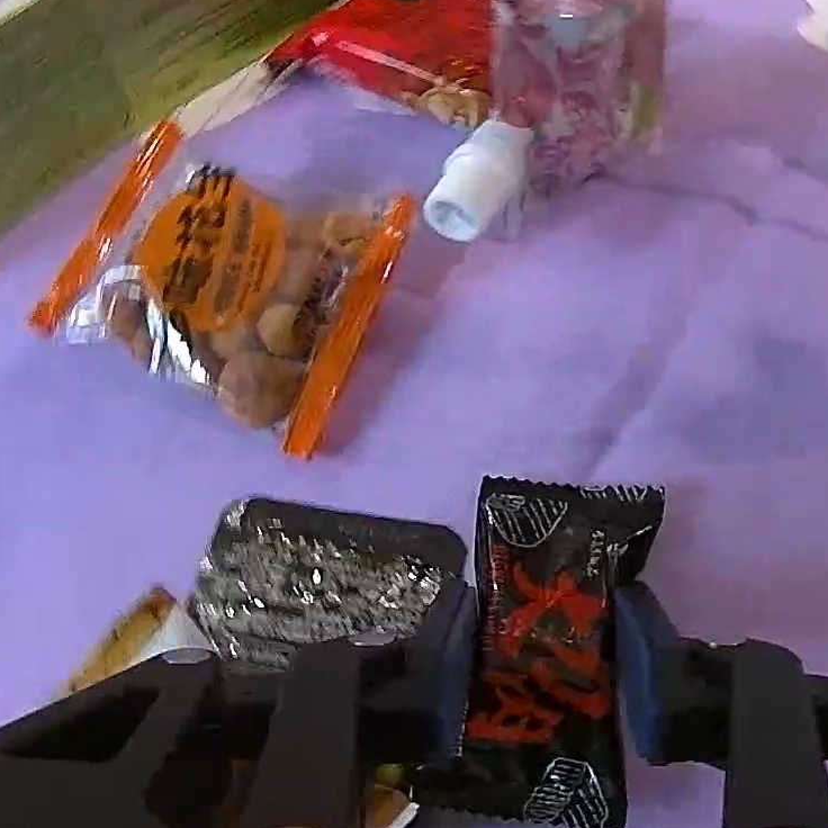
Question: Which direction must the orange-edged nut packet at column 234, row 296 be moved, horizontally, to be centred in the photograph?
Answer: right

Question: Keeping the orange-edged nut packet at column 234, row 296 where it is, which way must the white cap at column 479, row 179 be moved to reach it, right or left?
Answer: left

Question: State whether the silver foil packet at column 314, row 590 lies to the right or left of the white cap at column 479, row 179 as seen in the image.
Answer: left

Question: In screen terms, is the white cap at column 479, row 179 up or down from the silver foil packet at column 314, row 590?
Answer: up

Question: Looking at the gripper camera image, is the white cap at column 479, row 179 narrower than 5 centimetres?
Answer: Yes

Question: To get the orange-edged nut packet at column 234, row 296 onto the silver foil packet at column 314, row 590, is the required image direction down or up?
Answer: down

